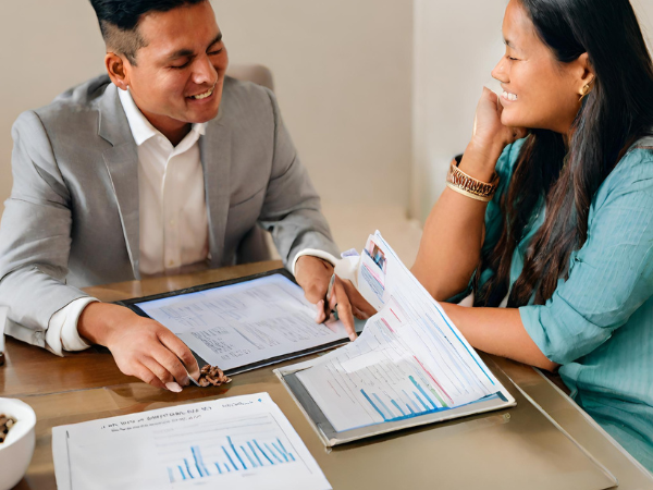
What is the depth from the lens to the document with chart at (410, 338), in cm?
94.7
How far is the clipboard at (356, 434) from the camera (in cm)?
88.3
